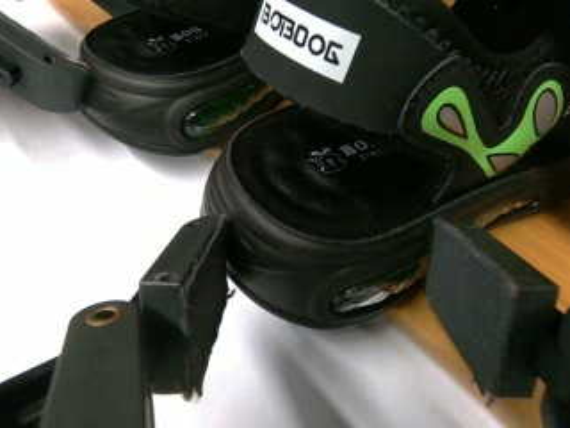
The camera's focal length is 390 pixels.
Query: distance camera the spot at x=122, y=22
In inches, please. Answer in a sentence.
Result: It's roughly 6.4 in from the lens.
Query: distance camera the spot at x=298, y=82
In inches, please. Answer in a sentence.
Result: It's roughly 3.5 in from the lens.
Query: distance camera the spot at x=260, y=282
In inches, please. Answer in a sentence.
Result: It's roughly 3.6 in from the lens.
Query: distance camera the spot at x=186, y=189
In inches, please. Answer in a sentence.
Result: It's roughly 6.6 in from the lens.
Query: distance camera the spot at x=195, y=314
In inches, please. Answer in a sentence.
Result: It's roughly 2.8 in from the lens.
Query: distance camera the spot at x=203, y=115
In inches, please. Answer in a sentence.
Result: It's roughly 5.9 in from the lens.
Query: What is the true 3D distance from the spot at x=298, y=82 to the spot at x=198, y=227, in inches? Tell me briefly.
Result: ~1.6 in
